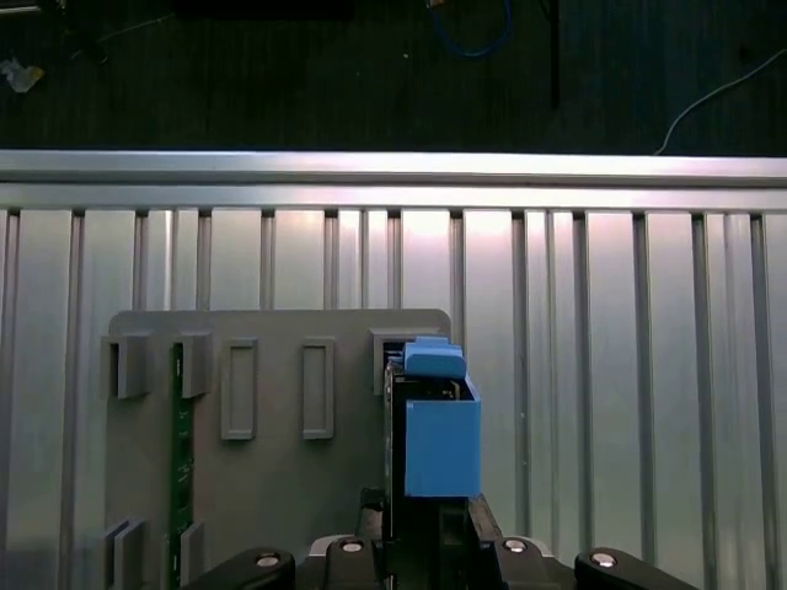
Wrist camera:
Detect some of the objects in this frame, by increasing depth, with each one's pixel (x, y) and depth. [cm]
green circuit board: [181, 510], 27.2 cm
gray plastic tray: [288, 424], 28.9 cm
blue cable: [451, 46], 116.0 cm

